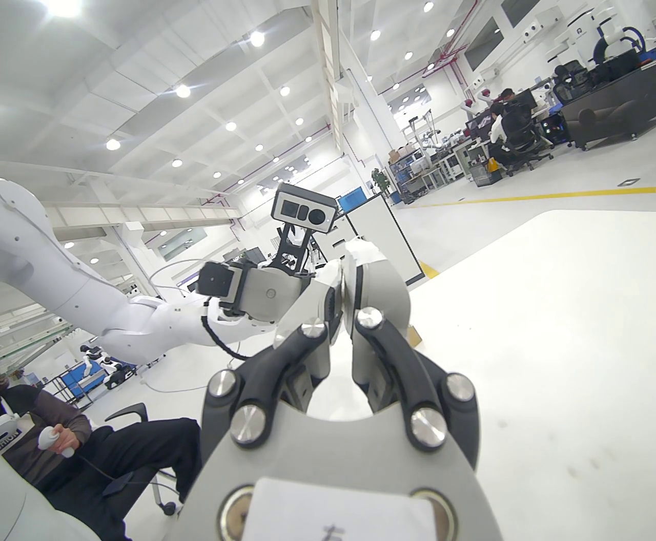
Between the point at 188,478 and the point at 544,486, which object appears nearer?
the point at 544,486

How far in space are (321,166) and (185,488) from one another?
6.713 meters

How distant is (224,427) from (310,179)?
7.012 metres

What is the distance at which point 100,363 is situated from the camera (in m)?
4.364

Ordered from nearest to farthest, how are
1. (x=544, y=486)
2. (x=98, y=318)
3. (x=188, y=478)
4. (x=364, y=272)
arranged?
1. (x=364, y=272)
2. (x=544, y=486)
3. (x=98, y=318)
4. (x=188, y=478)

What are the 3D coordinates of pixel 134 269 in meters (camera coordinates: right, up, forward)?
(-4.266, -0.320, 5.050)

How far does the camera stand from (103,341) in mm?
405

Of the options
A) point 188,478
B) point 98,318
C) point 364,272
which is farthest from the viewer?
point 188,478

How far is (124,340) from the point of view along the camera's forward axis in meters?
0.409

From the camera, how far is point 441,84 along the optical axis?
6244 mm

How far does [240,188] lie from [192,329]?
7.092m

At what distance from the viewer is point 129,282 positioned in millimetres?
5471

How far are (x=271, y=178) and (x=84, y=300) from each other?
683.2 centimetres

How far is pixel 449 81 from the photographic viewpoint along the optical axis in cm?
624.5

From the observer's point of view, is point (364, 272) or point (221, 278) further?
point (221, 278)

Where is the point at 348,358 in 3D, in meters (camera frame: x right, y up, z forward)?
(0.035, -0.202, 0.474)

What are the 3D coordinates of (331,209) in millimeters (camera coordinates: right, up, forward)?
(1, 51, 272)

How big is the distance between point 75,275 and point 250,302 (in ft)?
1.256

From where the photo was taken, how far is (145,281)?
5.162 metres

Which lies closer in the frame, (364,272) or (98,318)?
(364,272)

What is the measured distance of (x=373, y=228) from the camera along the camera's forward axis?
221.7cm

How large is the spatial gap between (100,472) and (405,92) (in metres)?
8.062

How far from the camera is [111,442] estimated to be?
0.830m
